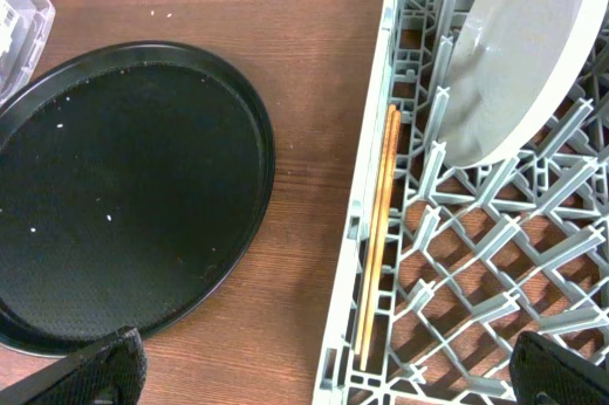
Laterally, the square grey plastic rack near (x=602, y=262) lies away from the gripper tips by 23.3 centimetres right.
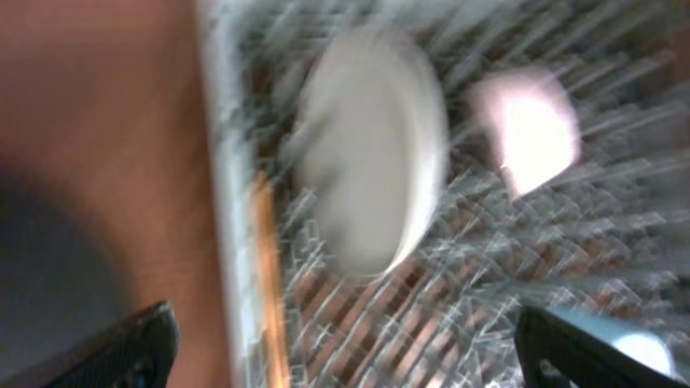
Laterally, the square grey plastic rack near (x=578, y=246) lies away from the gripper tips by 26.2 centimetres right.
